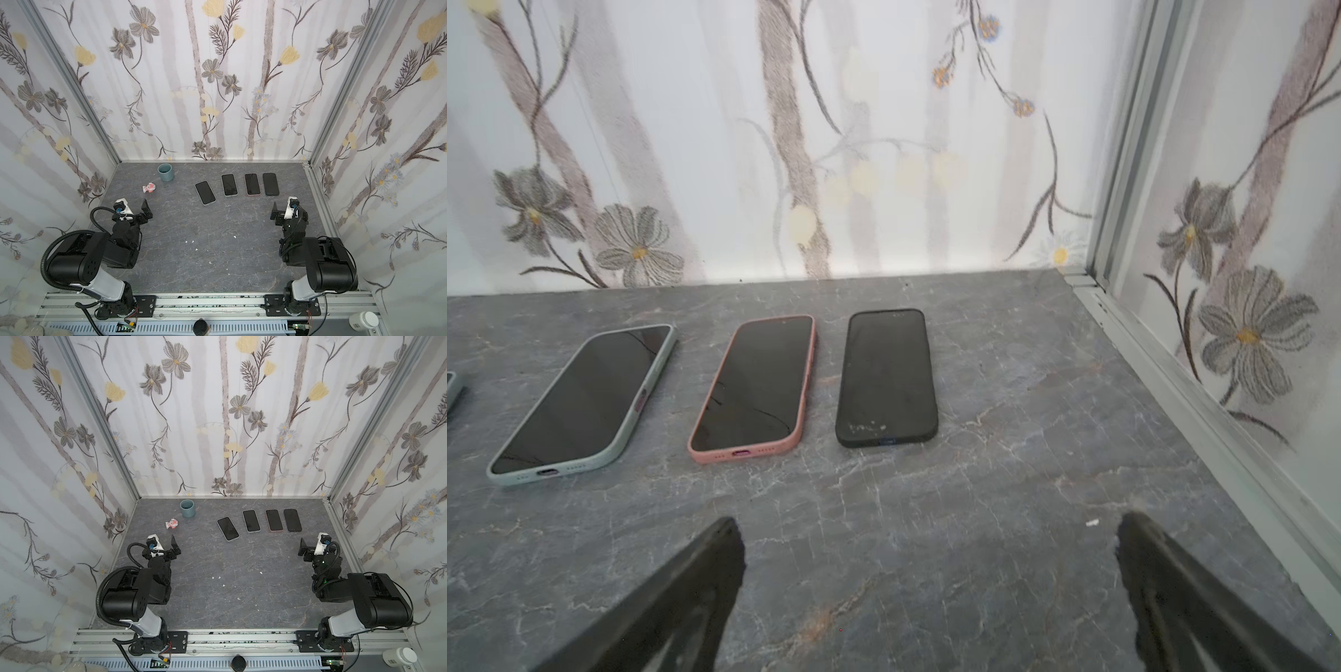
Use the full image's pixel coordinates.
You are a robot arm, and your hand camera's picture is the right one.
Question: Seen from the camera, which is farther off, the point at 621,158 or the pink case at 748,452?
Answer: point at 621,158

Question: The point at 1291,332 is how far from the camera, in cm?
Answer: 26.0

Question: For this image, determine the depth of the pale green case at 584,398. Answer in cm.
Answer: 31.7

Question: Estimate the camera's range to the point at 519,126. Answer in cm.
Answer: 43.7

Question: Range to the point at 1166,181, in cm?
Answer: 38.2

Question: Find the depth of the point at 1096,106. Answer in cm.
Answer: 41.7

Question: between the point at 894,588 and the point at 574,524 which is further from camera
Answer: point at 574,524

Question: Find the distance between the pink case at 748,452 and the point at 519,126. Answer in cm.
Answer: 44.6

